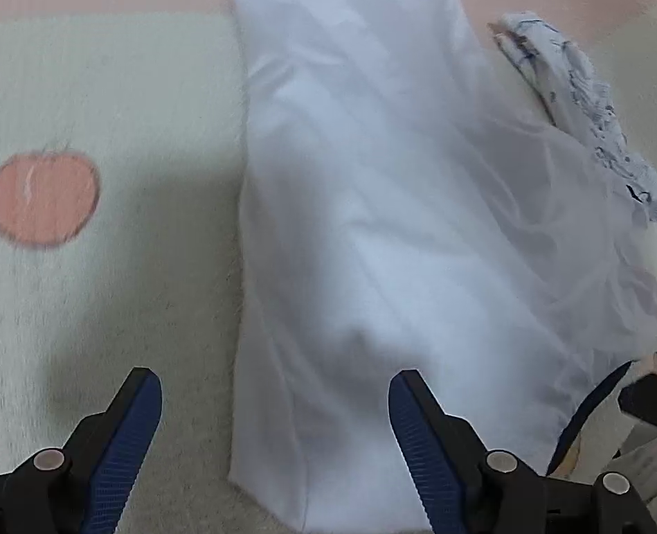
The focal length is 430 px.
Which sits closer to the camera, point (28, 376) or point (192, 220), in this frame? Answer in a sentence.
Checking point (28, 376) against point (192, 220), the one with less depth is point (28, 376).
